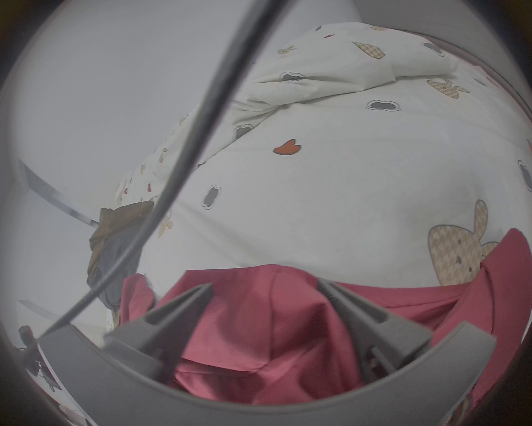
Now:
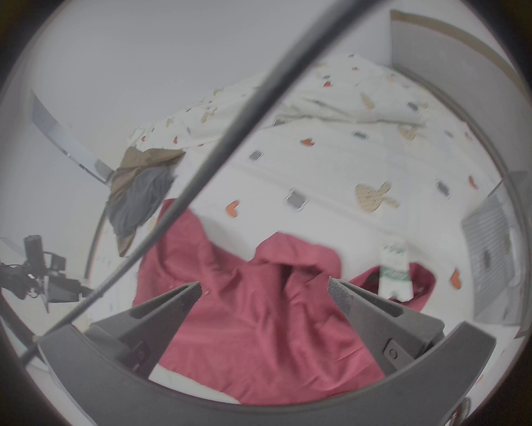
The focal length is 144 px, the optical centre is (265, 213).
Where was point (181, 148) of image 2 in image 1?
[152, 197]
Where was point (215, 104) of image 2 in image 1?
[171, 136]
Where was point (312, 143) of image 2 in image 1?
[297, 148]
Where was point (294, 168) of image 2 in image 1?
[269, 215]
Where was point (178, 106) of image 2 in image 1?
[152, 148]
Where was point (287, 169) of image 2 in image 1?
[256, 221]
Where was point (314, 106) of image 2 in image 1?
[285, 85]
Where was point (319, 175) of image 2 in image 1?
[330, 225]
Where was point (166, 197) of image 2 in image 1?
[137, 267]
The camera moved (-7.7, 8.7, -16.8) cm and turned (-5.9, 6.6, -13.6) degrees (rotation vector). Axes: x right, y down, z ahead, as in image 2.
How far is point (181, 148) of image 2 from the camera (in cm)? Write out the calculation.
Match in image 1: (152, 197)
Lens distortion: too large to triangulate
Depth by eye: about 59.4 cm
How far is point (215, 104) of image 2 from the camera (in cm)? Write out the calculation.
Match in image 1: (171, 136)
Lens distortion: too large to triangulate
Depth by eye: about 50.7 cm
